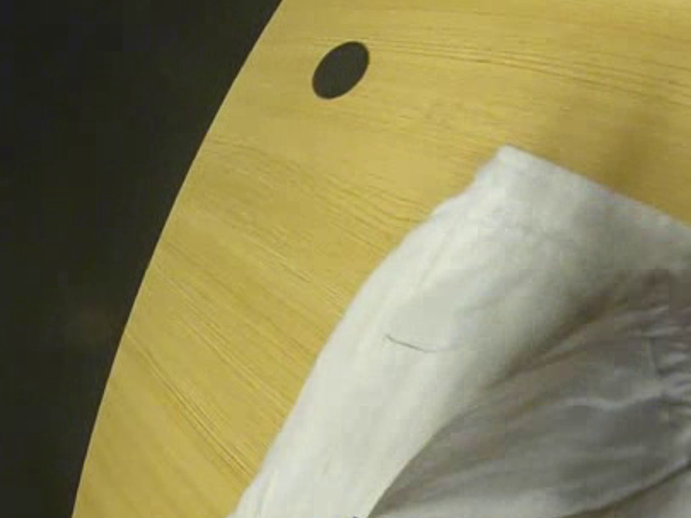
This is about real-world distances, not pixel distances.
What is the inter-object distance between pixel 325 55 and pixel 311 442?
345mm

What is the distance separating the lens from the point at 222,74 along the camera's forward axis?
508 millimetres

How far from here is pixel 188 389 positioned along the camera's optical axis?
0.42m

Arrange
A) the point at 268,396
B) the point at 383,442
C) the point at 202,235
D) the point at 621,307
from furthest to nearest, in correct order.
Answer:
1. the point at 202,235
2. the point at 268,396
3. the point at 383,442
4. the point at 621,307

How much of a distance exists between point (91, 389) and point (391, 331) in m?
0.38

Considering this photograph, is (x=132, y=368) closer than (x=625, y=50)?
No

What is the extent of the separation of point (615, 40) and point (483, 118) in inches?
3.93

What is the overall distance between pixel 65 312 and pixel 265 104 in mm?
286

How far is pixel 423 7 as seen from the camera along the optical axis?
38.0 cm

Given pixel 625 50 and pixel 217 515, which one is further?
pixel 217 515

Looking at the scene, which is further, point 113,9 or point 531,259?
point 113,9

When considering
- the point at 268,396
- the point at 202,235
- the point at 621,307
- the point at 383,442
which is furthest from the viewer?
the point at 202,235

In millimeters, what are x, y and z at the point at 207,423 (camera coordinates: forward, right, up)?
(398, -109, -143)

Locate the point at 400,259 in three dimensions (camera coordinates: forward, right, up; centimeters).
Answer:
(30.7, 3.1, 0.0)

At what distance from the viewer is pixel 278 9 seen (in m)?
0.52

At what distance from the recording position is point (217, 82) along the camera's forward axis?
1.667ft

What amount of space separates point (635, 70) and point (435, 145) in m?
0.13

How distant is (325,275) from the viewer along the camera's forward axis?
0.36m

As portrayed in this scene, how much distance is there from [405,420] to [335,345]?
0.229ft

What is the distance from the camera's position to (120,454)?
477 mm

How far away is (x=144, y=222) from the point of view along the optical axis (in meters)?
0.51

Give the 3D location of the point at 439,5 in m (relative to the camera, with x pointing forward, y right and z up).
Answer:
(0.369, 0.068, 0.219)

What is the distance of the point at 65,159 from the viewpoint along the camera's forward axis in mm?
418
